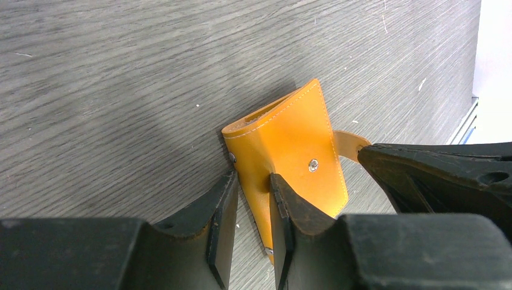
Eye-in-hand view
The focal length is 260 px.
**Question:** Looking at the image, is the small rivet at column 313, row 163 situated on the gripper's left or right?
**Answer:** right

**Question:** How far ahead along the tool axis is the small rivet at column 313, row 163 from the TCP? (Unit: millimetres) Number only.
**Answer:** 19

